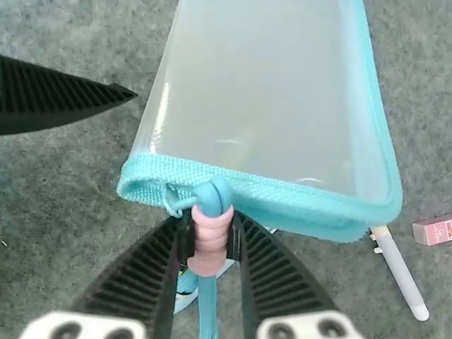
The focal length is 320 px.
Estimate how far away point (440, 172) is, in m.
0.266
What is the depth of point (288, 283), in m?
0.091
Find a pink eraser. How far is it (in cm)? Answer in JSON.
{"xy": [432, 229], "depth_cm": 24.8}
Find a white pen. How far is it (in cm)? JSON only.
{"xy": [399, 268], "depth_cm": 25.0}
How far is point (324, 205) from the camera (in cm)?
15.6
